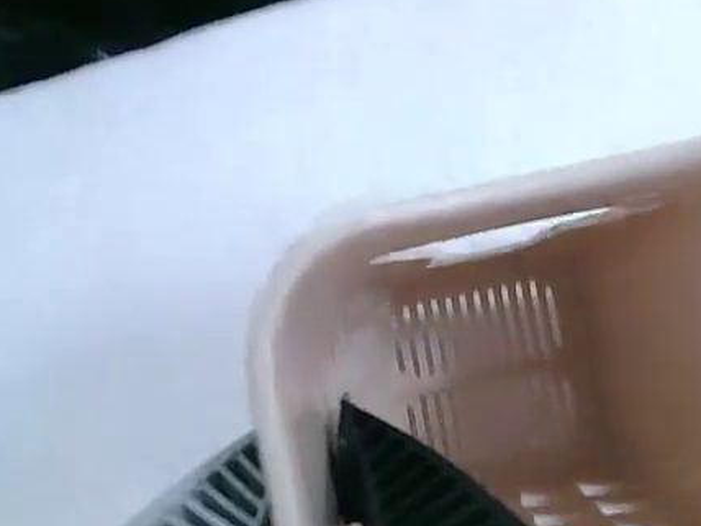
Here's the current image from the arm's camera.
[INFO] the point at (51,323) z-depth: 272 millimetres
[INFO] depth at the point at (194,95): 298 millimetres
[INFO] depth at the point at (207,264): 273 millimetres
[INFO] depth reading for the point at (54,138): 297 millimetres
[INFO] range to the point at (130,194): 286 millimetres
